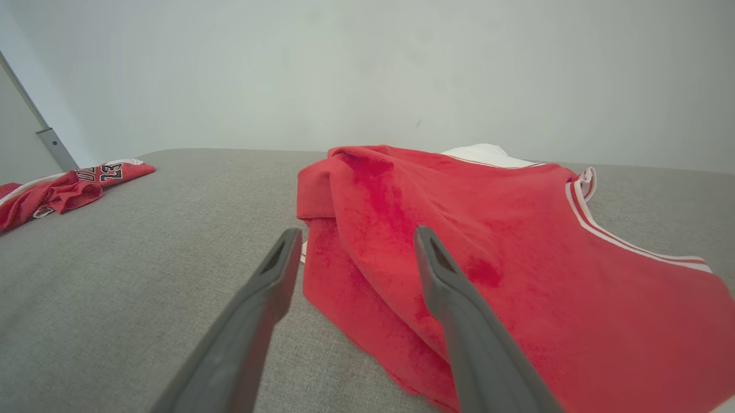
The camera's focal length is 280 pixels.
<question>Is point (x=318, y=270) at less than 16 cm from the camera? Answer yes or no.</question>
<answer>No.</answer>
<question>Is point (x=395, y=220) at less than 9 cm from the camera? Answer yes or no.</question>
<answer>No.</answer>
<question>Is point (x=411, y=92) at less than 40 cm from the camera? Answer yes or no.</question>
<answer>No.</answer>
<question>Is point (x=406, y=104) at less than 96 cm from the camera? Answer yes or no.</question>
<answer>Yes.</answer>
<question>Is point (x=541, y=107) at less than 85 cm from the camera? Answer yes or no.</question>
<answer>Yes.</answer>
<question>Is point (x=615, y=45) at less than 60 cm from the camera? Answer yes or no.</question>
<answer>Yes.</answer>
